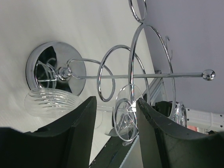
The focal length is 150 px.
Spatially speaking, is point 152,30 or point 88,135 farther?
point 152,30

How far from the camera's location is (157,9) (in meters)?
0.70

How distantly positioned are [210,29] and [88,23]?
1.689ft

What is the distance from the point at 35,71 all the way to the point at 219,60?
727 millimetres

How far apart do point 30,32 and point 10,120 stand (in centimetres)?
17.5

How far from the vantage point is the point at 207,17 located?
2.007 ft

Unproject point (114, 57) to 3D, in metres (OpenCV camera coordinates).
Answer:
(0.010, -0.091, 0.535)

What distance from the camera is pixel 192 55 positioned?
0.72 metres

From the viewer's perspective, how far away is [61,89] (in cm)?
34.8

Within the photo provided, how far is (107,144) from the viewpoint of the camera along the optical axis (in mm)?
494

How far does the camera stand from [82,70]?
401 millimetres

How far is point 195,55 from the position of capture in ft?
2.33

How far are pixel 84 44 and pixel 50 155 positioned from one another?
0.40 meters

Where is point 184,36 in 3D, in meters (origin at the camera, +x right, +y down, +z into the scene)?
(0.333, -0.218, 0.695)

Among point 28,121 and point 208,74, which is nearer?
point 208,74

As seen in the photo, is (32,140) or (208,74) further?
(208,74)

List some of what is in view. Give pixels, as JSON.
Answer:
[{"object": "ribbed bowl", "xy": [49, 101]}]

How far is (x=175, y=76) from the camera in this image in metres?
0.20
